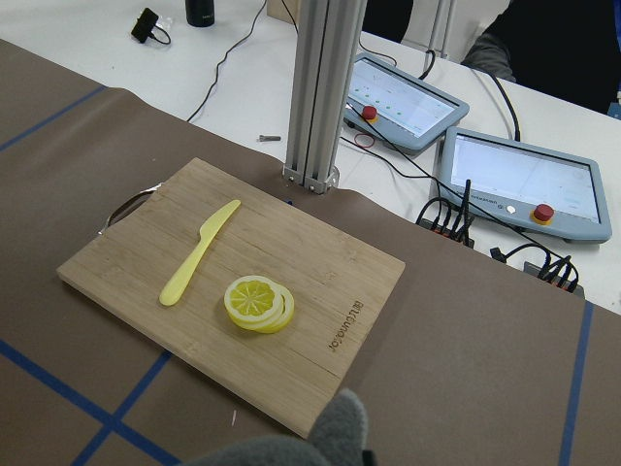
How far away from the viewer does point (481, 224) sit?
74.7cm
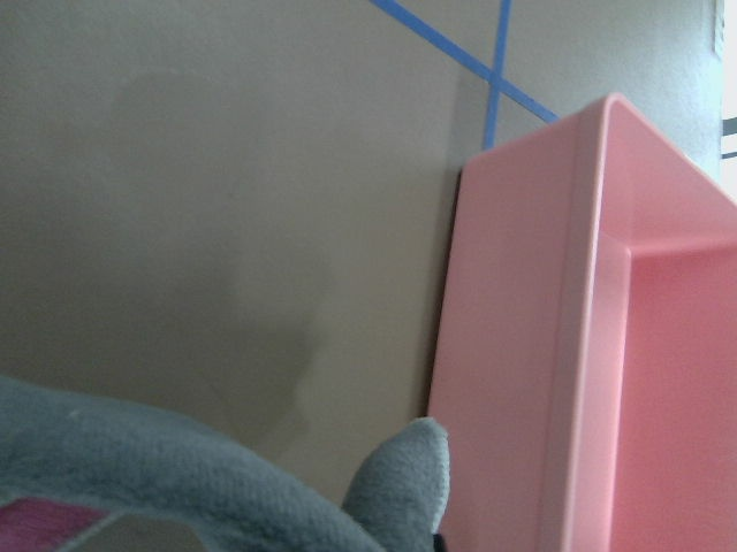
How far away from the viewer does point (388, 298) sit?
29.7cm
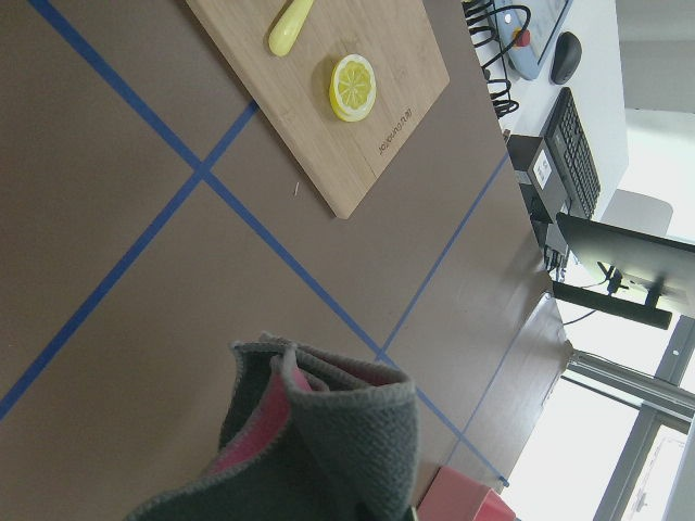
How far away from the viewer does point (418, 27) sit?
57.3cm
